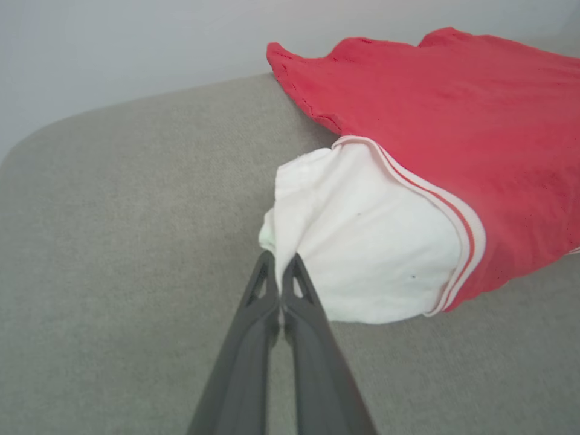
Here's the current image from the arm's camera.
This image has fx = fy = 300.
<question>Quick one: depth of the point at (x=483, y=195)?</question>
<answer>232 mm</answer>
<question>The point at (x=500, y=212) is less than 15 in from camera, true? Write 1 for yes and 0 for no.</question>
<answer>1</answer>
